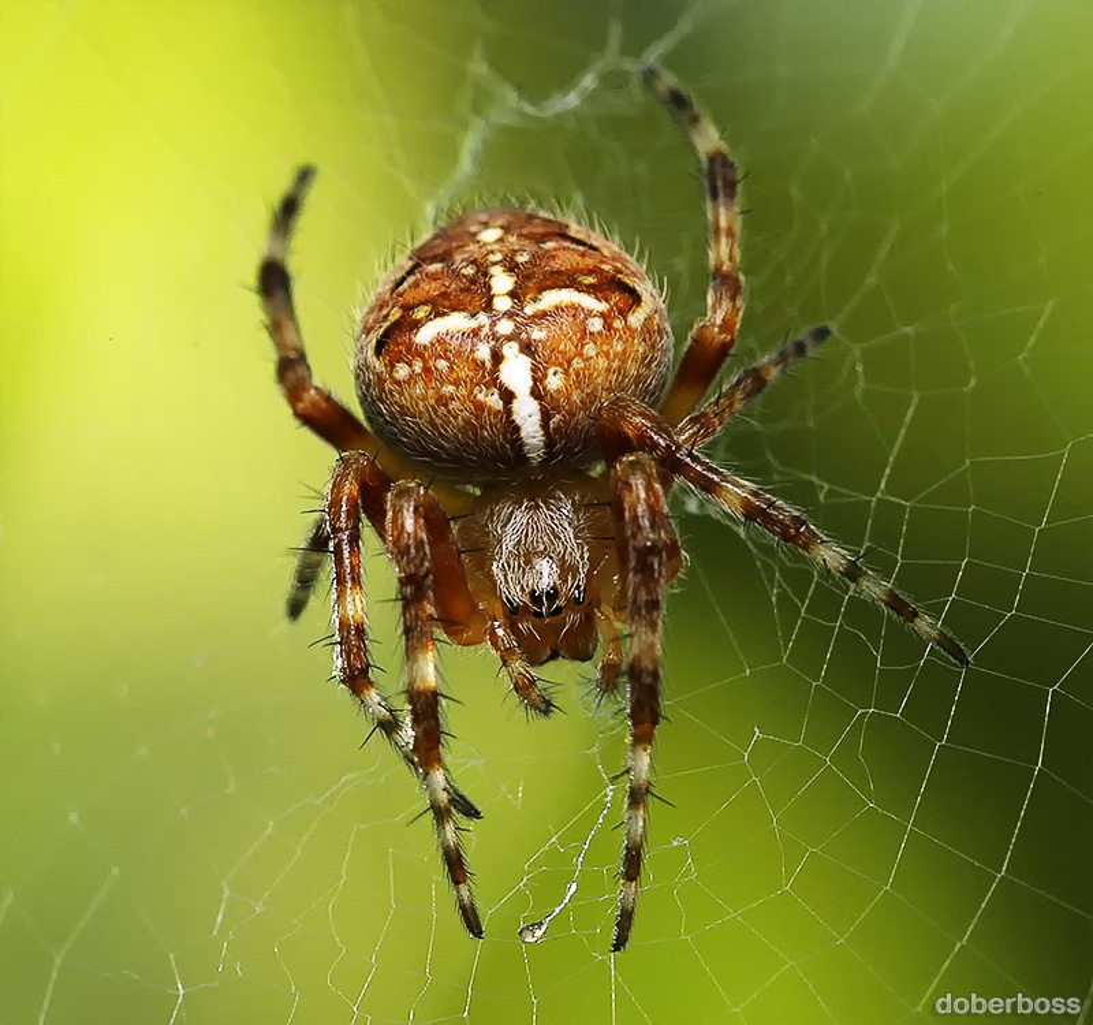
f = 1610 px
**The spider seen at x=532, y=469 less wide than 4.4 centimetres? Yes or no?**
yes

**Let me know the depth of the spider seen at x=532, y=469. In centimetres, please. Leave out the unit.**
5.5

